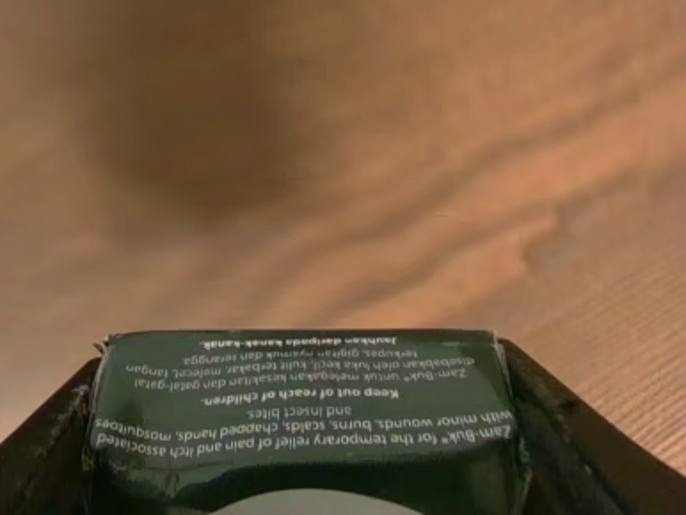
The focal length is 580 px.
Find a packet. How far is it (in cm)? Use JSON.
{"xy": [349, 423], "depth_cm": 6.7}
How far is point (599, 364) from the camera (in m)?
0.219
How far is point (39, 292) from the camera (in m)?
0.170
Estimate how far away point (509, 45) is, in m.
0.214
